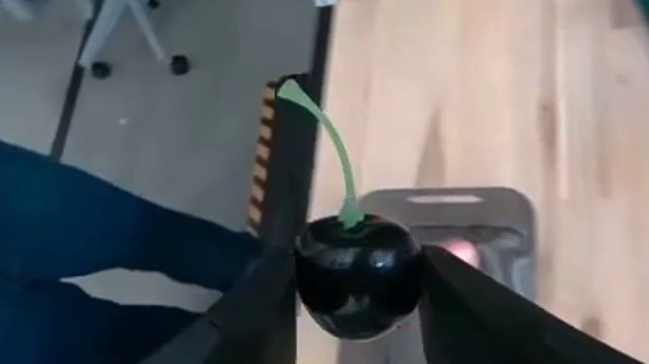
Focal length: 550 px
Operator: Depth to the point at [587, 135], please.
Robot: Along the camera's viewing axis, the point at [587, 135] is 18.1 inches out.
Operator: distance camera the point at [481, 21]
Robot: The camera depth at the point at [481, 21] is 21.0 inches.
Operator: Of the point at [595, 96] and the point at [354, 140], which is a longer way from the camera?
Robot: Of the two, the point at [595, 96] and the point at [354, 140], the farther is the point at [354, 140].
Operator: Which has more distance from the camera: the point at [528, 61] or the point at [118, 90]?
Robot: Of the point at [118, 90] and the point at [528, 61], the camera is farther from the point at [118, 90].
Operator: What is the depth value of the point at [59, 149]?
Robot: The range from the camera to the point at [59, 149] is 81.6 inches.
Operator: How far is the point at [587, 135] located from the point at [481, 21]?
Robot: The distance from the point at [587, 135] to the point at [481, 21] is 6.1 inches.
